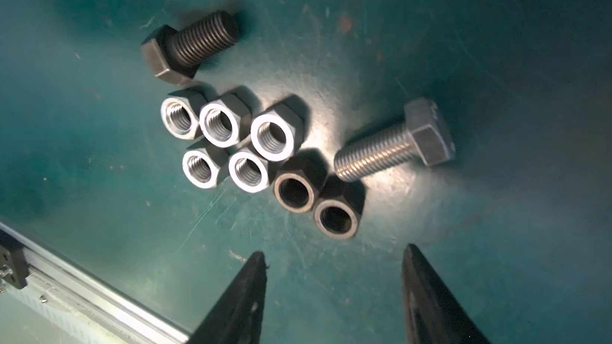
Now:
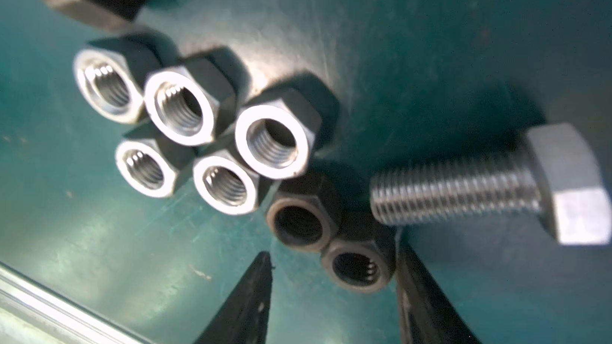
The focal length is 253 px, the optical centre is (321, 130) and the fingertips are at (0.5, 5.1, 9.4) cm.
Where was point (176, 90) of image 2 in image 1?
[217, 113]
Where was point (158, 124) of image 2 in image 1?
[207, 136]
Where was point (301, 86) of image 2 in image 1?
[287, 102]
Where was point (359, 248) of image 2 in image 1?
[334, 202]
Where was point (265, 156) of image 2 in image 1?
[269, 147]
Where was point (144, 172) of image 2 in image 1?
[198, 172]
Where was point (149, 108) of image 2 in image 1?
[202, 127]
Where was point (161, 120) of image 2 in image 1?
[208, 133]
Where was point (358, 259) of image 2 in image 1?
[335, 212]
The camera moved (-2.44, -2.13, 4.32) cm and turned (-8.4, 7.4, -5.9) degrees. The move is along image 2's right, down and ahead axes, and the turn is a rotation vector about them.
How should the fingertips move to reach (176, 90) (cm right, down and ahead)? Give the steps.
In image 1: (217, 113)
Lens distortion: small
Without the rotation = (217, 113) rotated by (8.4, -7.4, 5.9) degrees = (178, 59)
Disparity in y = 59 - 90 = -31 px
Pixels from centre = 59 - 130 = -71 px
Depth = (focal length * move down - pixels from centre * move ahead) / disparity = (253 * (-2.13) - (-71) * 4.32) / (-31) = (-538.89 - (-306.72)) / (-31) = -232.17 / (-31) = 7.5 cm
Right of the camera = (x - centre x) * depth / focal length = (176 - 321) * 7.5 / 253 = -4.3 cm
Down from the camera = (y - centre y) * depth / focal length = (90 - 130) * 7.5 / 253 = -1.2 cm
From the fingertips = (right, down, depth) - fingertips = (-4.3, -1.2, 7.5) - (0.5, 5.1, 9.4) = (-4.8, -6.3, -1.9) cm
Is that point where the fingertips would close? no
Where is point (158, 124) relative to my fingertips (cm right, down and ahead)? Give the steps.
In image 1: (207, 136)
Lens distortion: small
Without the rotation = (207, 136) rotated by (8.4, -7.4, 5.9) degrees = (165, 83)
Disparity in y = 83 - 124 = -41 px
Pixels from centre = 83 - 130 = -47 px
Depth = (focal length * move down - pixels from centre * move ahead) / disparity = (253 * (-2.13) - (-47) * 4.32) / (-41) = (-538.89 - (-203.04)) / (-41) = -335.85 / (-41) = 8.2 cm
Right of the camera = (x - centre x) * depth / focal length = (158 - 321) * 8.2 / 253 = -5.3 cm
Down from the camera = (y - centre y) * depth / focal length = (124 - 130) * 8.2 / 253 = -0.2 cm
From the fingertips = (right, down, depth) - fingertips = (-5.3, -0.2, 8.2) - (0.5, 5.1, 9.4) = (-5.8, -5.3, -1.2) cm
Is that point where the fingertips would close? no
